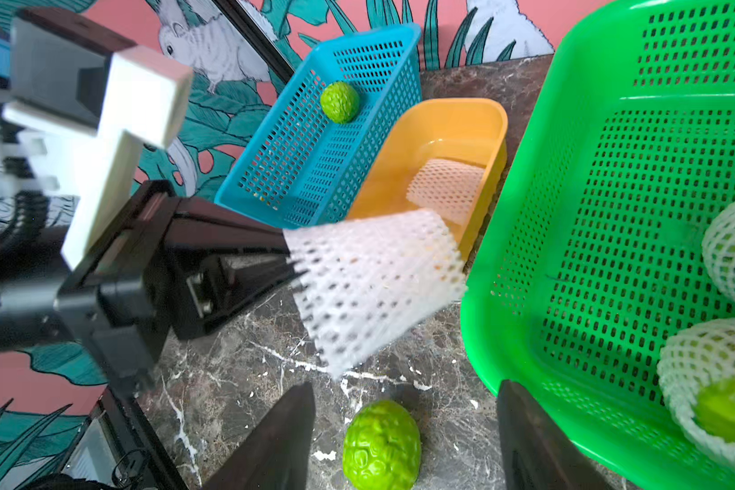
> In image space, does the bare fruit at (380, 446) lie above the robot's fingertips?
Nope.
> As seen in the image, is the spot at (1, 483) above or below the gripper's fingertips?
Below.
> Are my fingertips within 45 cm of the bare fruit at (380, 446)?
Yep.
